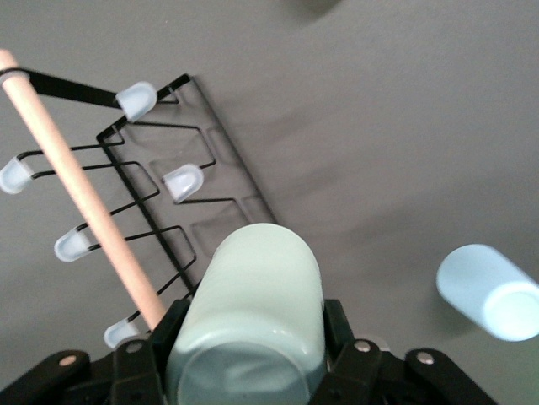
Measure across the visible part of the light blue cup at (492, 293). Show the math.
Real span ≈ 6.7 cm
Edges: (472, 321), (515, 264)
Span in the image = √((515 - 472)² + (321 - 264)²) = 71 px
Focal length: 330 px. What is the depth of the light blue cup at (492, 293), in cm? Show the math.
Distance = focal length · real span / span in the image = 330 · 6.7 / 71 = 31.1 cm
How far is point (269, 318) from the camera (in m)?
0.102
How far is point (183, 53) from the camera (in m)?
0.352
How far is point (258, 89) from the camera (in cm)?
35.1
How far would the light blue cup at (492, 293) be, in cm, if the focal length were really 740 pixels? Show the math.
Distance = focal length · real span / span in the image = 740 · 6.7 / 71 = 69.8 cm
